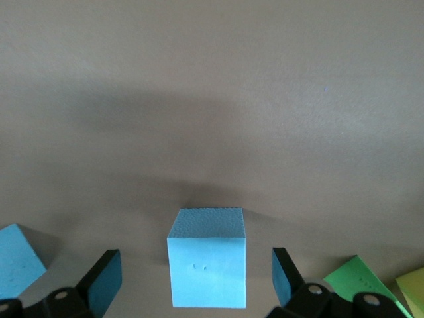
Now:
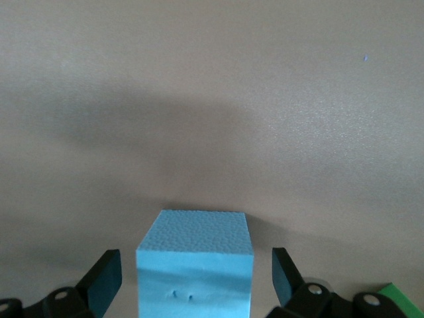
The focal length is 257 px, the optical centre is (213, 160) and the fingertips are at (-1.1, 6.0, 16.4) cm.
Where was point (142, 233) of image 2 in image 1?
[168, 226]
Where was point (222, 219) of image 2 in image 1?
[225, 214]
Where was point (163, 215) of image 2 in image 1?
[181, 213]
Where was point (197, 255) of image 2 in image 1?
[208, 239]
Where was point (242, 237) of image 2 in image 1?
[239, 226]
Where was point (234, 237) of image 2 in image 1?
[233, 226]
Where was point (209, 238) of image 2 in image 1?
[216, 227]
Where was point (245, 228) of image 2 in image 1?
[241, 219]
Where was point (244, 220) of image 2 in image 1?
[241, 214]
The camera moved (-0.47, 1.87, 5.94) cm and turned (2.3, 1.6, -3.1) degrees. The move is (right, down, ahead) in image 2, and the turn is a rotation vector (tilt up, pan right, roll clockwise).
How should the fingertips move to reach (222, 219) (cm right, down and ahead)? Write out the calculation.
In image 1: (225, 214)
Lens distortion: small
Corrected for the turn = (225, 214) rotated by (-2.3, -1.6, 3.1) degrees = (215, 225)
Parallax in x = 215 - 222 = -7 px, too small to triangulate
Depth by eye ≈ 17.1 cm
Right of the camera = (x - centre x) × depth / focal length = (222 - 213) × 17.1 / 257 = 0.6 cm
Down from the camera = (y - centre y) × depth / focal length = (219 - 160) × 17.1 / 257 = 3.9 cm
From the fingertips = (right, down, depth) - fingertips = (0.6, 3.9, 17.1) - (-1.1, 6.0, 16.4) = (1.7, -2.1, 0.7) cm
Is that point where the fingertips would close? no
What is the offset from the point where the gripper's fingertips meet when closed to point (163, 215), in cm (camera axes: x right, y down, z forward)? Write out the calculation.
In image 1: (181, 213)
Lens distortion: small
Corrected for the turn = (181, 213) rotated by (-2.3, -1.6, 3.1) degrees = (170, 222)
Parallax in x = 170 - 163 = 7 px, too small to triangulate
Depth by eye ≈ 17.5 cm
Right of the camera = (x - centre x) × depth / focal length = (163 - 213) × 17.5 / 257 = -3.4 cm
Down from the camera = (y - centre y) × depth / focal length = (215 - 160) × 17.5 / 257 = 3.7 cm
From the fingertips = (right, down, depth) - fingertips = (-3.4, 3.7, 17.5) - (-1.1, 6.0, 16.4) = (-2.3, -2.3, 1.1) cm
Is that point where the fingertips would close? no
